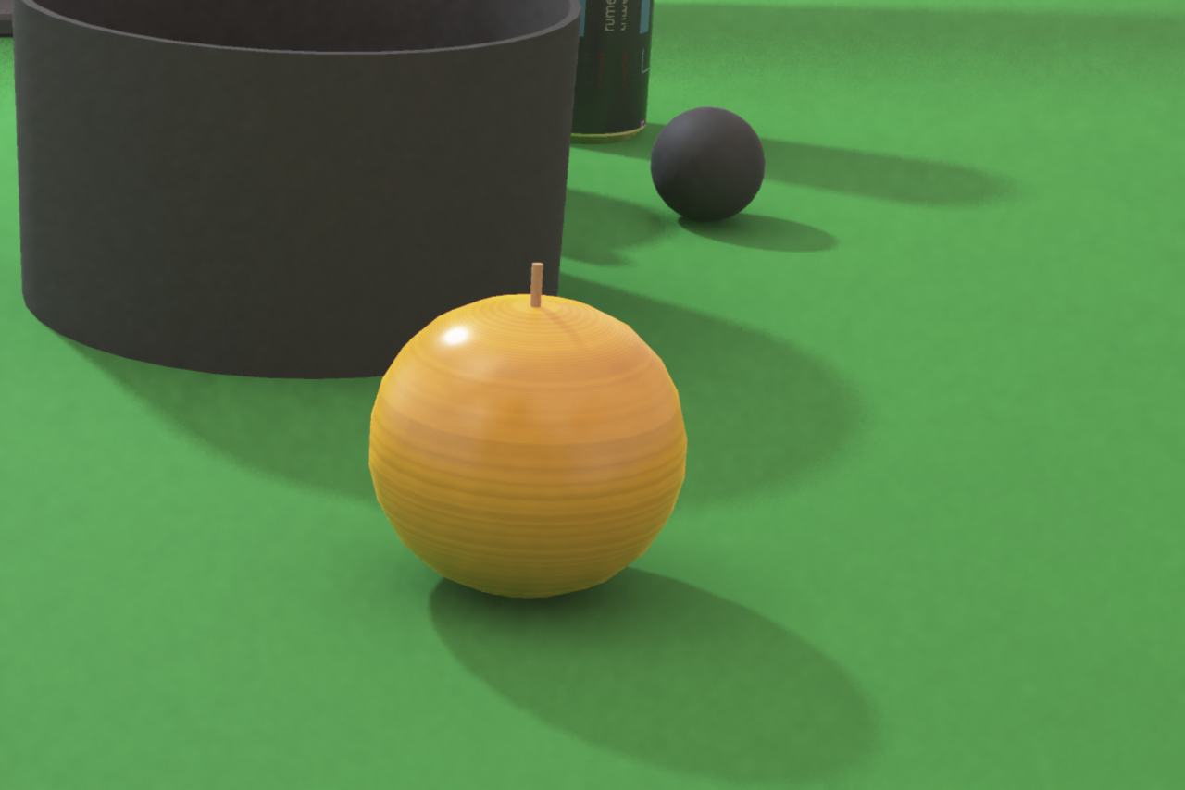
Relative to the camera, is the surface at (359, 209) farther off than the ball seen at (707, 164)?
=> no
how much behind the surface at (558, 648) is the surface at (1030, 461)
I need it in inches. Round it. Use a full sentence.
=> Behind the surface at (558, 648), at a greater camera distance, sits the surface at (1030, 461), by 5in.
What depth would a depth sensor at the camera report for the surface at (22, 241) (inches)? Round it. Use a full sentence.
=> The distance between the lens and the surface at (22, 241) is 34in.
What is the distance between the surface at (950, 19) and the ball seen at (707, 164), measured point to point (inches)? Round it. Use a full sentence.
=> The direct distance between the surface at (950, 19) and the ball seen at (707, 164) works out to 17in.
